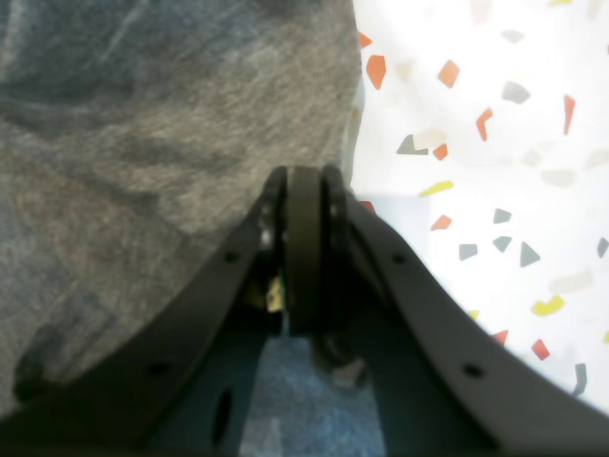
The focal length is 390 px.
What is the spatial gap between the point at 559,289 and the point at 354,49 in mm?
126

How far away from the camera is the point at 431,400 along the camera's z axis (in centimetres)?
6.0

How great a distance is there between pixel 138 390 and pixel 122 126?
0.11 meters

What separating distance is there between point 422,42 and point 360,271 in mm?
103

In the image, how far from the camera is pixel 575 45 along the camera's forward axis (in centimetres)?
14.2

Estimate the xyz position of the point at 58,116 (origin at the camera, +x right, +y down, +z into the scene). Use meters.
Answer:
(-0.084, -0.038, 0.135)

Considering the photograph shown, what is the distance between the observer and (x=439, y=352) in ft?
0.20

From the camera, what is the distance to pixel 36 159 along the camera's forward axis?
5.37 inches

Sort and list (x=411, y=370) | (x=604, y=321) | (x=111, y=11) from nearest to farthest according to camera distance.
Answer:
1. (x=411, y=370)
2. (x=111, y=11)
3. (x=604, y=321)

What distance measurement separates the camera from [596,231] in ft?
0.50

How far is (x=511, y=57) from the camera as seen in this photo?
0.14 metres

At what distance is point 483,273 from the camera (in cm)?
15.8

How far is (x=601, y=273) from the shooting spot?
156 mm

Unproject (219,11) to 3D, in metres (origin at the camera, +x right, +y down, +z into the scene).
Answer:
(-0.027, -0.070, 0.125)

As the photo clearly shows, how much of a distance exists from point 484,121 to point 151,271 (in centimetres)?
13.6

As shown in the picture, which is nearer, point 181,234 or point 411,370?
point 411,370

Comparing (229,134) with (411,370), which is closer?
(411,370)

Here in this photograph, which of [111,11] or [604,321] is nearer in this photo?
[111,11]

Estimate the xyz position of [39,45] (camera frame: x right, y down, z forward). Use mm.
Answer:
(-84, -58, 125)

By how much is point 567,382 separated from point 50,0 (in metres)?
0.24

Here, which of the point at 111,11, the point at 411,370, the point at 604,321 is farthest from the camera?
the point at 604,321

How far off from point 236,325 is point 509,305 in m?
0.13

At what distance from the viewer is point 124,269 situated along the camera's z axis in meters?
0.14
